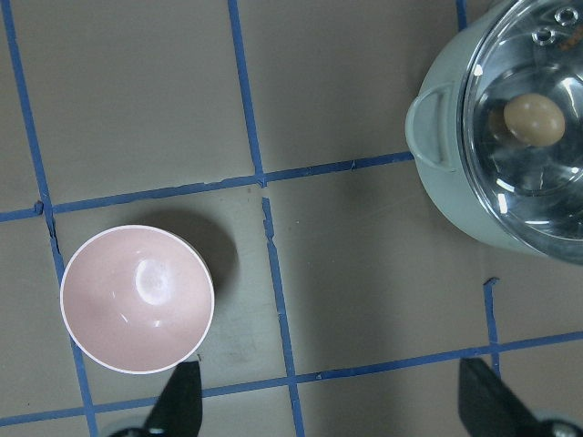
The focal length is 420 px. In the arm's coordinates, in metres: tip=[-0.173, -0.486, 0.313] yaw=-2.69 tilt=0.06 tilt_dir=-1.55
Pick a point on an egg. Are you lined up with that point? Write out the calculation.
Egg: at (533, 117)
Where the gripper would land: (299, 255)
Error right in the picture ≈ 0.216 m
Error up in the picture ≈ 0.134 m
Picture right, in the arm's axes = (cos(yaw), sin(yaw)) = (cos(-2.69), sin(-2.69)) = (-0.900, -0.436)
Picture up, in the arm's axes = (-sin(yaw), cos(yaw)) = (0.436, -0.900)
Move = error right × picture right + error up × picture up = 0.216 × (-0.900, -0.436) + 0.134 × (0.436, -0.900) = (-0.136, -0.215) m
Target = tip + move = (-0.173, -0.486) + (-0.136, -0.215) = (-0.309, -0.701) m
Length of the move = √((-0.136)² + (-0.215)²) = 0.254 m
Lined up (within 0.02 m)? 0.254 ≥ 0.02, so no
